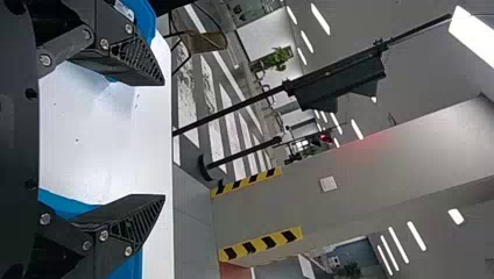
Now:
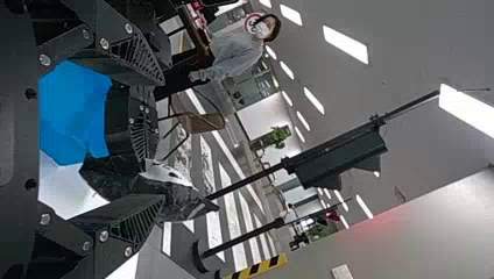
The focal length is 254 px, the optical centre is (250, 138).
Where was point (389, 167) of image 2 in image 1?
[386, 93]
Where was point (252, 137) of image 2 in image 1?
[252, 58]
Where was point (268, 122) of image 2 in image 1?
[270, 42]
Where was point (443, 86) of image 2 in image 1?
[457, 8]
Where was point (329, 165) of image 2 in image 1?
[327, 89]
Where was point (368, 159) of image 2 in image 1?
[367, 84]
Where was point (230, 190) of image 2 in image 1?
[230, 110]
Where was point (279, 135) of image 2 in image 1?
[280, 56]
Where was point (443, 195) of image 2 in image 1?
[432, 120]
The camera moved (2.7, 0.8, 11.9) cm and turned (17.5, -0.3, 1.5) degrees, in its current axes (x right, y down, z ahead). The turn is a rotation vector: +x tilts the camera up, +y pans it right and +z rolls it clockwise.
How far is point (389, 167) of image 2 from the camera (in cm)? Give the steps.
In image 1: (386, 93)
Lens distortion: small
Without the rotation = (386, 93) rotated by (-17.5, 0.3, -1.5) degrees = (386, 168)
Disparity in x = 386 - 389 = -3 px, too small to triangulate
Estimated depth: about 417.5 cm
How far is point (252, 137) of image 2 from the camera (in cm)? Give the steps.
In image 1: (252, 58)
Lens distortion: small
Without the rotation = (252, 58) rotated by (-17.5, 0.3, -1.5) degrees = (252, 138)
Disparity in y = 138 - 137 = 1 px, too small to triangulate
Estimated depth: about 717.7 cm
